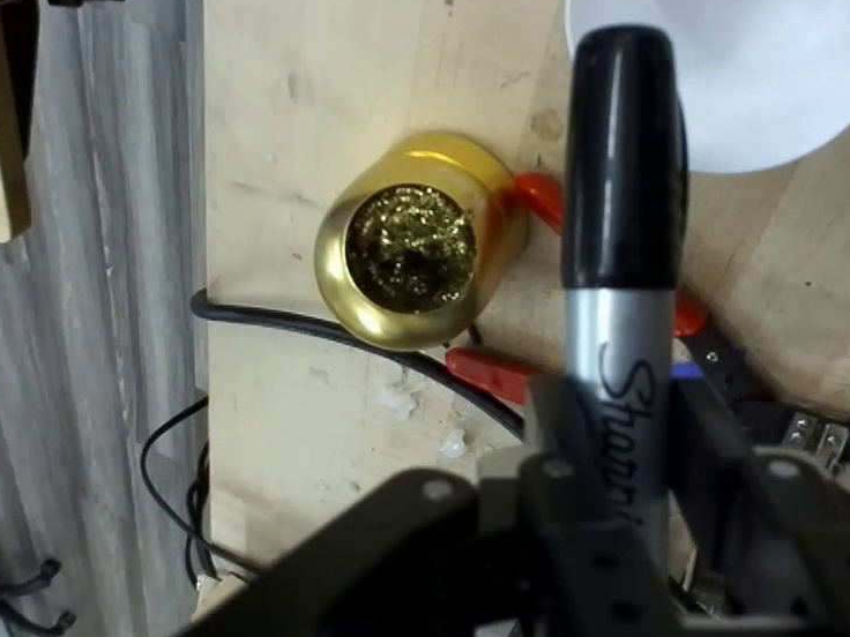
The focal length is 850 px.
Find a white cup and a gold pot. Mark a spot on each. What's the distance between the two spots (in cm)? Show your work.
White cup: at (781, 4), depth ≈ 24.7 cm
Gold pot: at (422, 238), depth ≈ 29.5 cm
Gap in the image plane ≈ 12.4 cm
Depth gap = 29.5 - 24.7 = 4.8 cm
Distance = √(gap in the image plane² + depth gap²) = √(12.4² + 4.8²) = 13.3 cm
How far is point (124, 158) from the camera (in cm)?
181.1
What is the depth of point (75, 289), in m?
2.154
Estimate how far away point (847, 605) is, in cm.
9.1
